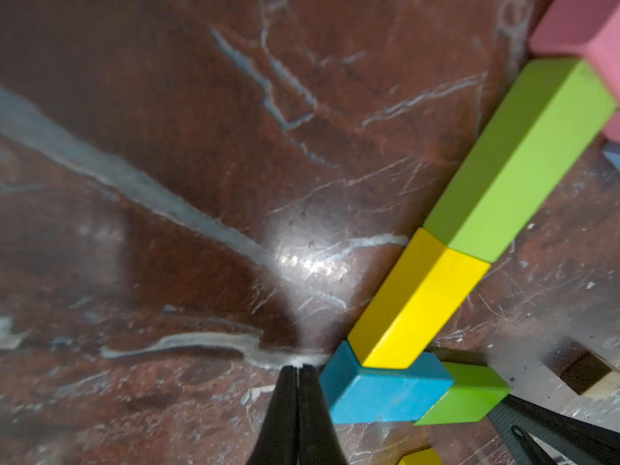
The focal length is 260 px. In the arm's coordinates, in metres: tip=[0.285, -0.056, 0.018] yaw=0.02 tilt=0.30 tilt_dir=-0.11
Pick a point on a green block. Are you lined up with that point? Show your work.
Green block: pixel (557, 107)
Spot straight below the gripper: (292, 359)
Offset right in the picture ≈ 0.065 m
Offset up in the picture ≈ 0.085 m
Picture right, in the arm's axes = (cos(yaw), sin(yaw)) = (cos(0.02), sin(0.02)) = (1.000, 0.020)
Picture up, in the arm's axes = (-sin(yaw), cos(yaw)) = (-0.020, 1.000)
Move = offset right × picture right + offset up × picture up = 0.065 × (1.000, 0.020) + 0.085 × (-0.020, 1.000) = (0.063, 0.086) m
New position = tip + move = (0.285, -0.056) + (0.063, 0.086) = (0.348, 0.030) m
Length of the move = √(0.063² + 0.086²) = 0.107 m
Lined up (within 0.02 m)? 0.107 ≥ 0.02, so no
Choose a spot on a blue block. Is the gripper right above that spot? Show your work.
Blue block: pixel (368, 394)
Spot straight below the gripper: (292, 359)
Offset right in the picture ≈ 0.027 m
Offset up in the picture ≈ -0.011 m
Picture right, in the arm's axes = (cos(yaw), sin(yaw)) = (cos(0.02), sin(0.02)) = (1.000, 0.020)
Picture up, in the arm's axes = (-sin(yaw), cos(yaw)) = (-0.020, 1.000)
Move = offset right × picture right + offset up × picture up = 0.027 × (1.000, 0.020) + (-0.011) × (-0.020, 1.000) = (0.027, -0.010) m
New position = tip + move = (0.285, -0.056) + (0.027, -0.010) = (0.312, -0.066) m
Length of the move = √(0.027² + (-0.010)²) = 0.029 m
Lined up (within 0.02 m)? 0.029 ≥ 0.02, so no
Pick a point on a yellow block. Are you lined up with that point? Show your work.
Yellow block: pixel (428, 285)
Spot straight below the gripper: (292, 359)
Offset right in the picture ≈ 0.042 m
Offset up in the picture ≈ 0.036 m
Picture right, in the arm's axes = (cos(yaw), sin(yaw)) = (cos(0.02), sin(0.02)) = (1.000, 0.020)
Picture up, in the arm's axes = (-sin(yaw), cos(yaw)) = (-0.020, 1.000)
Move = offset right × picture right + offset up × picture up = 0.042 × (1.000, 0.020) + 0.036 × (-0.020, 1.000) = (0.041, 0.037) m
New position = tip + move = (0.285, -0.056) + (0.041, 0.037) = (0.326, -0.019) m
Length of the move = √(0.041² + 0.037²) = 0.055 m
Lined up (within 0.02 m)? 0.055 ≥ 0.02, so no
